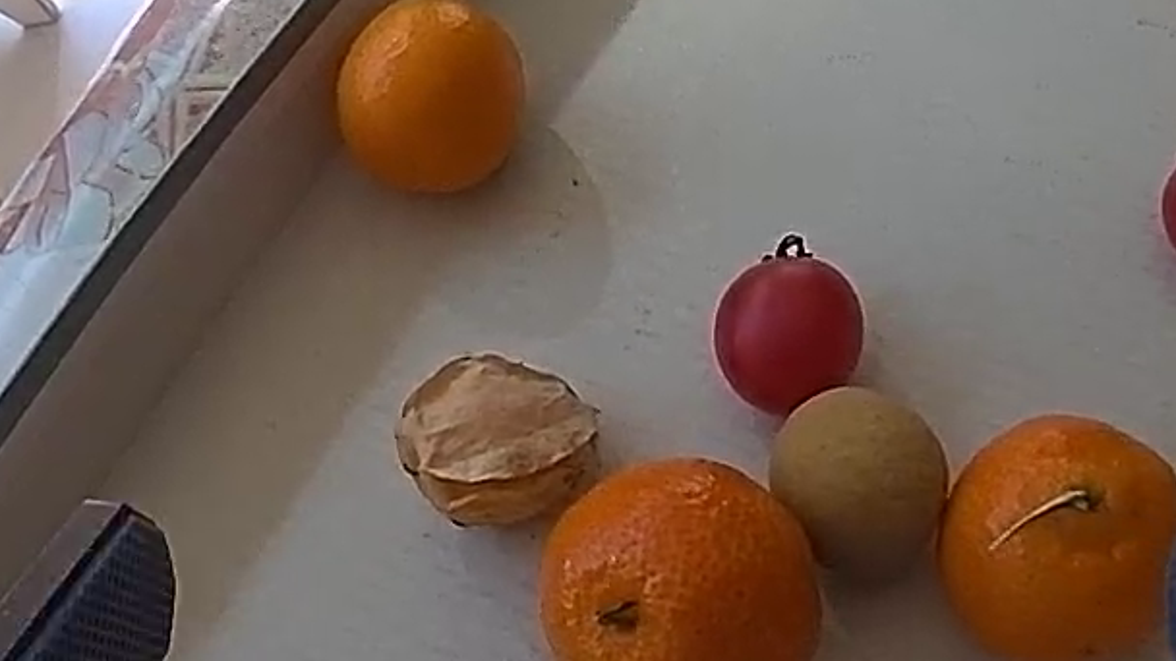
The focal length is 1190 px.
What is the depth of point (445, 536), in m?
0.178
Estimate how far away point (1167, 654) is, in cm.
15.8
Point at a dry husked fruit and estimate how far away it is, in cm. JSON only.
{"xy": [498, 439], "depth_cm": 16.4}
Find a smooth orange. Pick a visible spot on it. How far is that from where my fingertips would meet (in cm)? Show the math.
Where the fingertips would meet: at (666, 486), depth ≈ 13.1 cm
Smooth orange: at (679, 605), depth ≈ 13.9 cm
Forward = object depth - fingertip depth = 13.9 - 13.1 = 0.8 cm
Right of the fingertips ≈ 0.2 cm
Down from the fingertips ≈ 1.8 cm
Straight-line distance = √(forward² + right² + down²) = √(0.8² + 0.2² + 1.8²) = 2.0 cm
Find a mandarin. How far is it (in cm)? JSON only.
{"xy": [1066, 517], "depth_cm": 14.3}
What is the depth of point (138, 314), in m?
0.185
